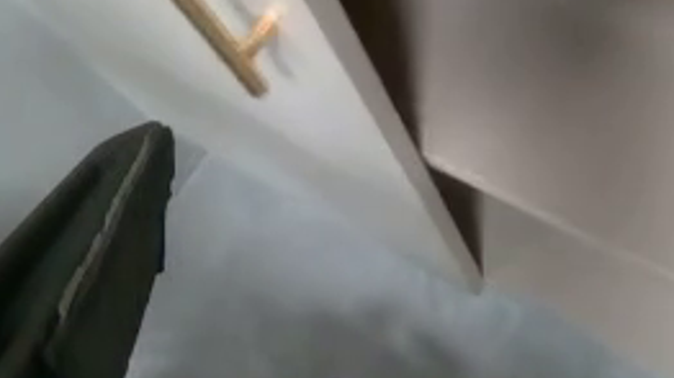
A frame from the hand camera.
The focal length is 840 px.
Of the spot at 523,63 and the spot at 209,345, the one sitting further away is the spot at 209,345.
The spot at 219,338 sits 40.5 inches from the camera.
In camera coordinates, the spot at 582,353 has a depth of 34.5 inches.
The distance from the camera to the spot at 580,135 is 21.7 inches.
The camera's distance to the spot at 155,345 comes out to 41.8 inches.
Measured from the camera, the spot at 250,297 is 40.5 inches away.
